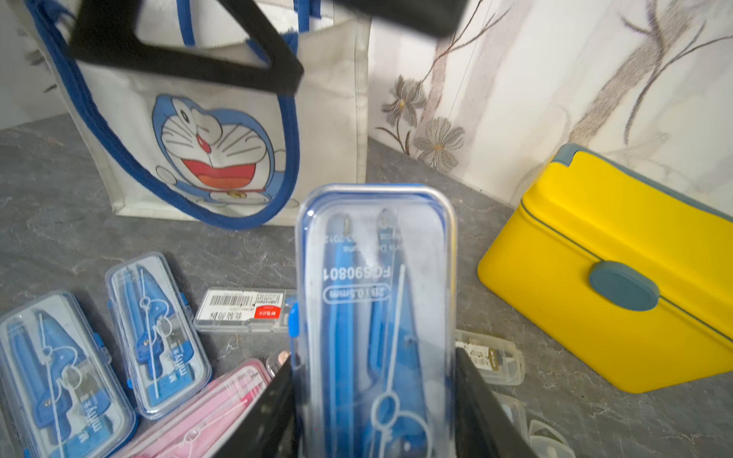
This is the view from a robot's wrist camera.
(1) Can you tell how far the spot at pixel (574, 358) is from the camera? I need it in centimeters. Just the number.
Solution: 30.6
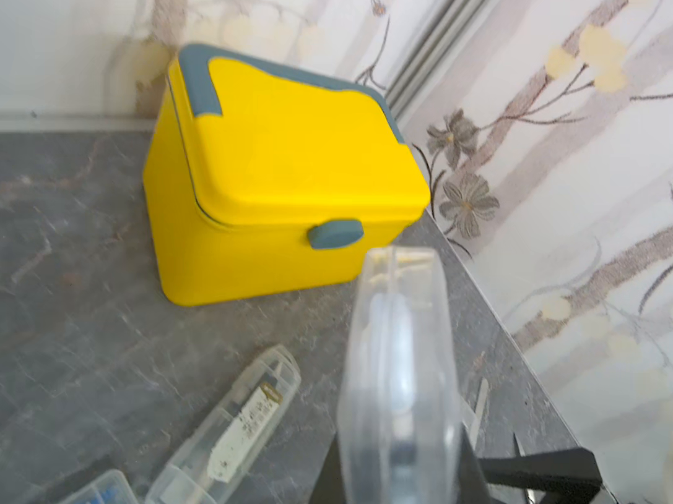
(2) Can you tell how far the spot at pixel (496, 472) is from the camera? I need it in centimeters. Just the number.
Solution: 19.6
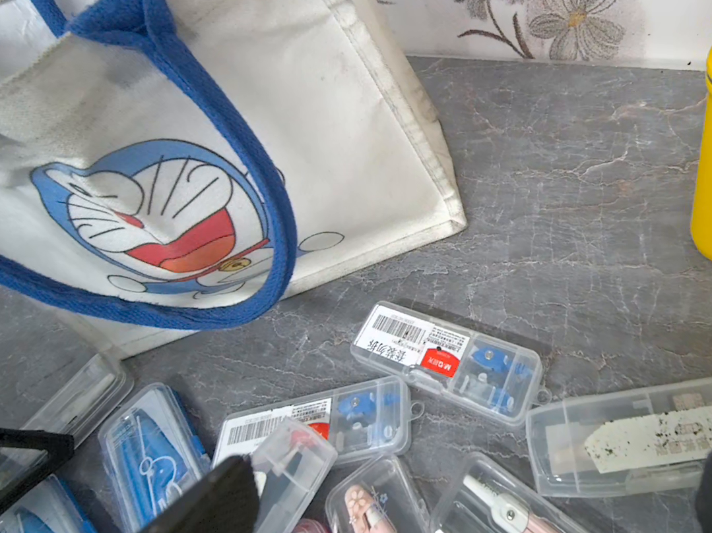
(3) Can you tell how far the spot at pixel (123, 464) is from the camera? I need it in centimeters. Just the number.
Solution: 35.6
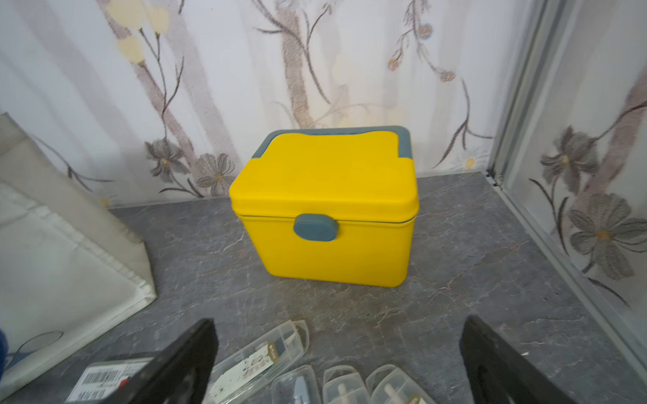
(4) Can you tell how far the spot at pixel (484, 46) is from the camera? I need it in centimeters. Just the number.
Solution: 37.5
